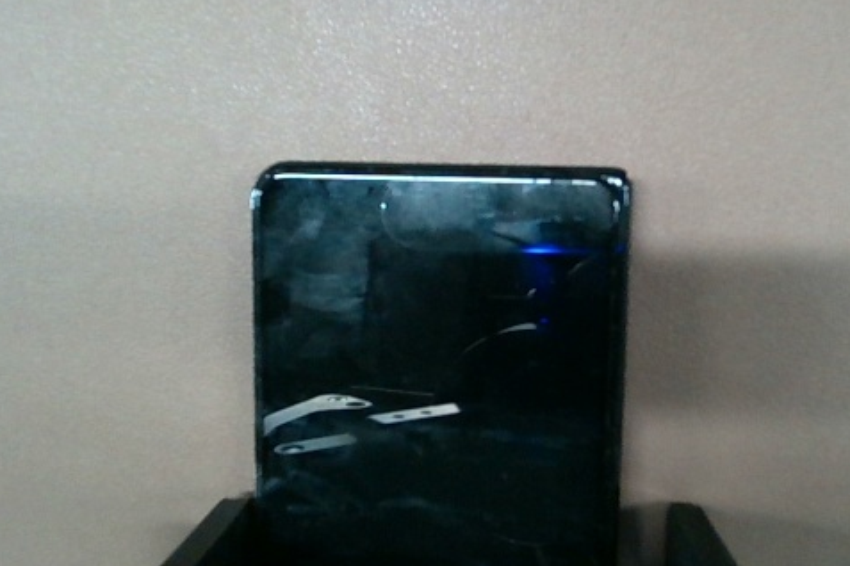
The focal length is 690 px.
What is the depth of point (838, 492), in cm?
13.8
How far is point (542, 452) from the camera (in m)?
0.130
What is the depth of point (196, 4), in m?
0.137
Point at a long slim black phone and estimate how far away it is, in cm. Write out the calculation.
Position in the image: (439, 356)
Edge pixels: (256, 427), (621, 429)
Size in the image = √((621 - 256)² + (429 - 427)²) = 365 px
Physical size ≈ 7.1 cm
Distance from the camera = focal length × physical size / size in the image = 690 × 7.1 / 365 = 13.4 cm
